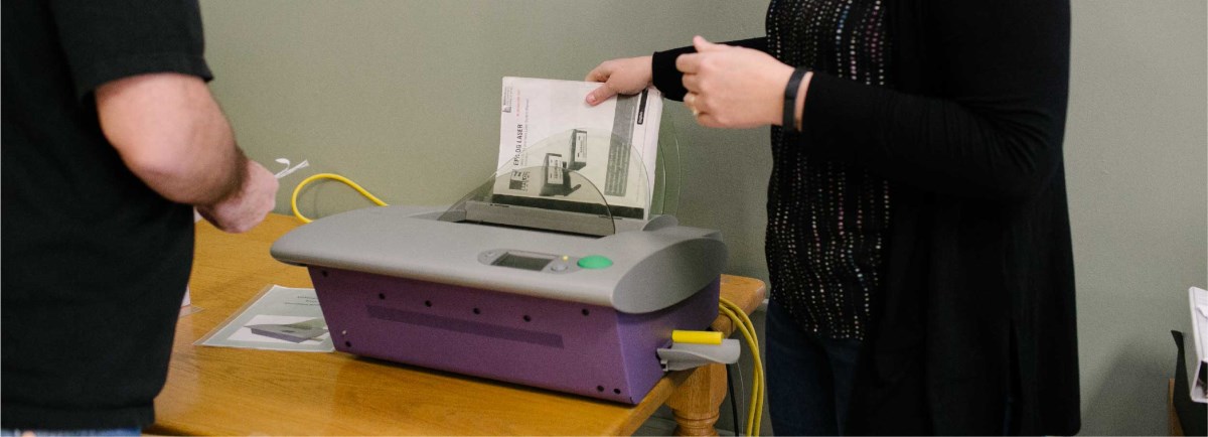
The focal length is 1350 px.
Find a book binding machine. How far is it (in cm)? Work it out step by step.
Position in the image: (514, 283)
Opposite edges: (272, 254), (718, 286)
Size in pixels = √((718 - 272)² + (286 - 254)²) = 447 px
Actual size ≈ 61.9 cm
Distance = focal length × actual size / size in pixels = 1350 × 61.9 / 447 = 186.9 cm
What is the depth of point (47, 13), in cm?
148.1
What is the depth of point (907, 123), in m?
1.497
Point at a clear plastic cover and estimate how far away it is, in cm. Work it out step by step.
Position in the image: (538, 209)
Opposite edges: (445, 211), (608, 205)
Size in pixels = √((608 - 445)² + (211 - 205)²) = 163 px
Actual size ≈ 24.3 cm
Distance = focal length × actual size / size in pixels = 1350 × 24.3 / 163 = 201.3 cm
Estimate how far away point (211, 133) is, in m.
1.550
